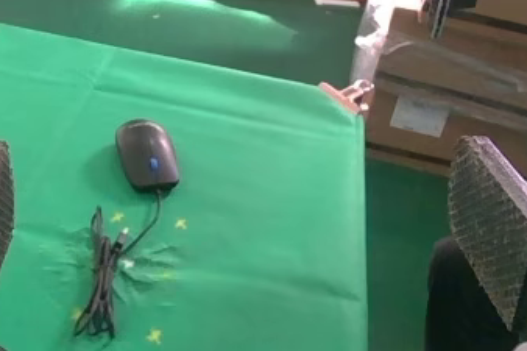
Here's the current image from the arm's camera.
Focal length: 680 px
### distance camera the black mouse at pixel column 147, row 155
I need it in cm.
70.7 centimeters

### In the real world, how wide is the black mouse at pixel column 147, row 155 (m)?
0.057 meters

